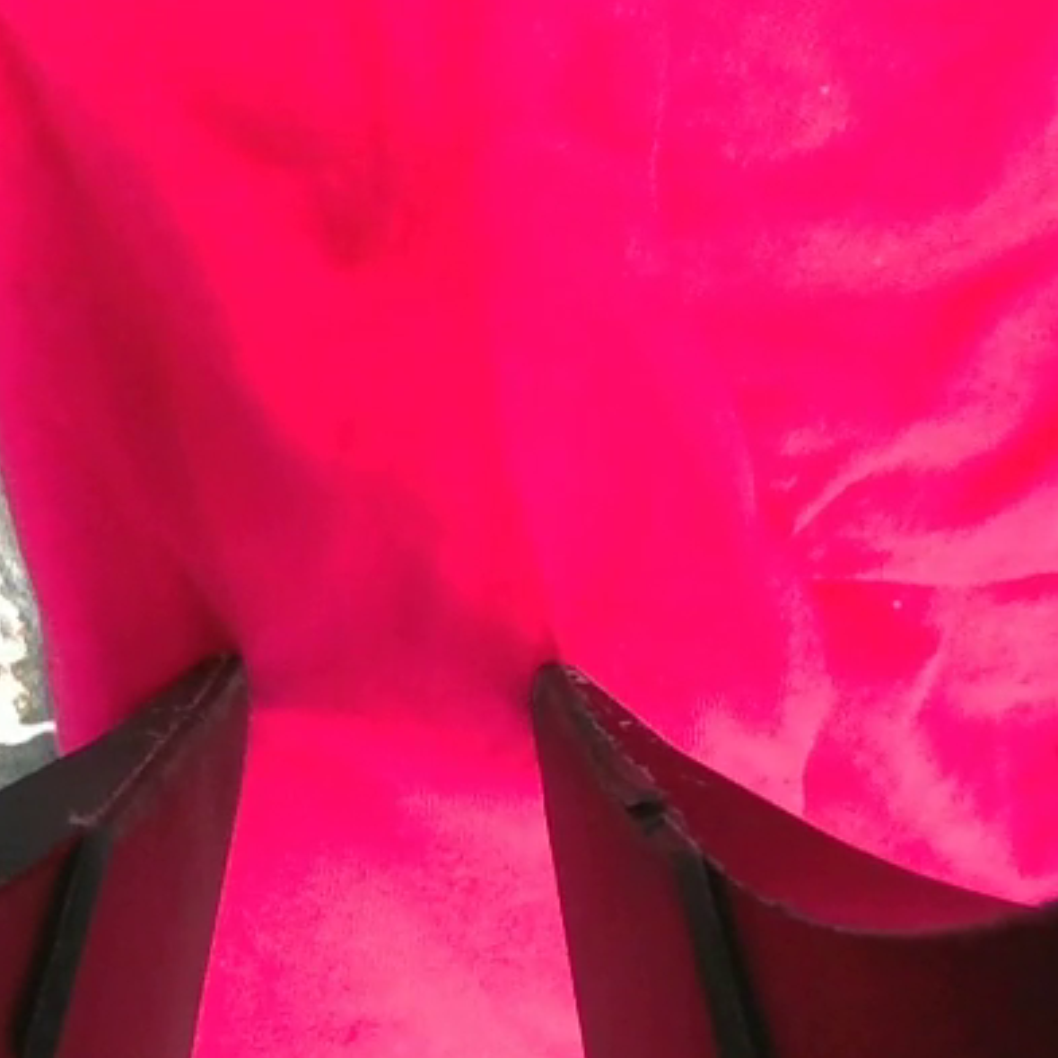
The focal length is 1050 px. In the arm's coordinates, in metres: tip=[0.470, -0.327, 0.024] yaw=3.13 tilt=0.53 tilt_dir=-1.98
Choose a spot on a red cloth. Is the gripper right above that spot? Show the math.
Red cloth: at (701, 294)
Where the gripper would land: (383, 681)
Gap right in the picture ≈ 0.038 m
Gap up in the picture ≈ 0.054 m
Picture right, in the arm's axes = (cos(yaw), sin(yaw)) = (cos(3.13), sin(3.13)) = (-1.000, 0.012)
Picture up, in the arm's axes = (-sin(yaw), cos(yaw)) = (-0.012, -1.000)
Move = gap right × picture right + gap up × picture up = 0.038 × (-1.000, 0.012) + 0.054 × (-0.012, -1.000) = (-0.039, -0.054) m
Target = tip + move = (0.470, -0.327) + (-0.039, -0.054) = (0.431, -0.381) m
Length of the move = √((-0.039)² + (-0.054)²) = 0.067 m
Lined up (within 0.02 m)? 0.067 ≥ 0.02, so no
